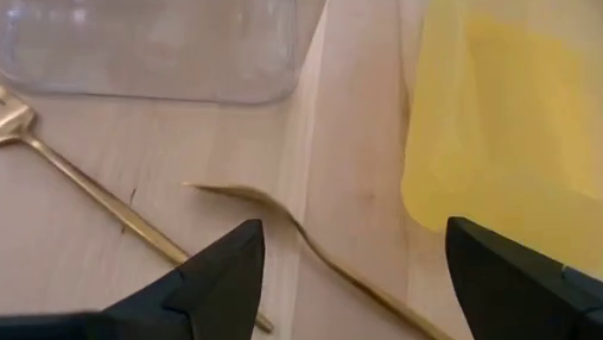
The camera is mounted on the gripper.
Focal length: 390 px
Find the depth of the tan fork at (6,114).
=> About 17.4 centimetres.
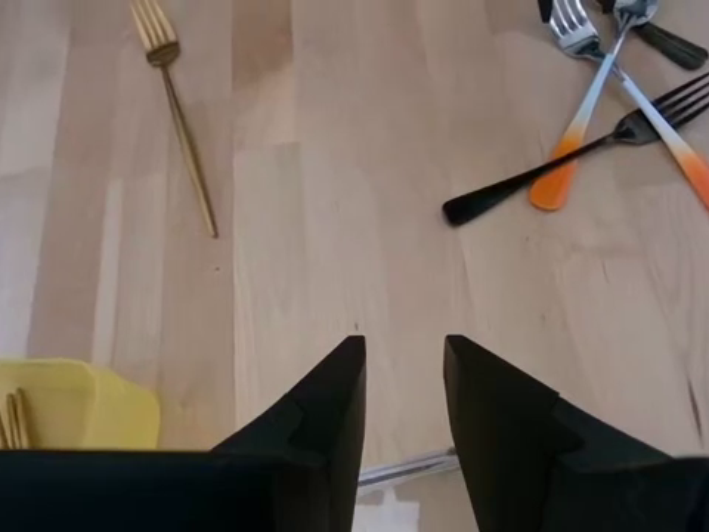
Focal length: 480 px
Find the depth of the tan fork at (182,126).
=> About 34.2 centimetres.
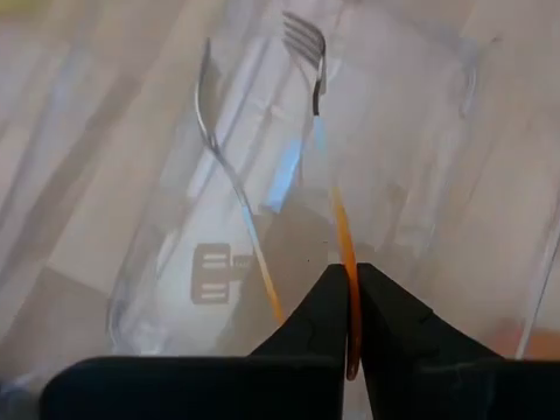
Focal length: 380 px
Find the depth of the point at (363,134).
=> About 20.4 centimetres.
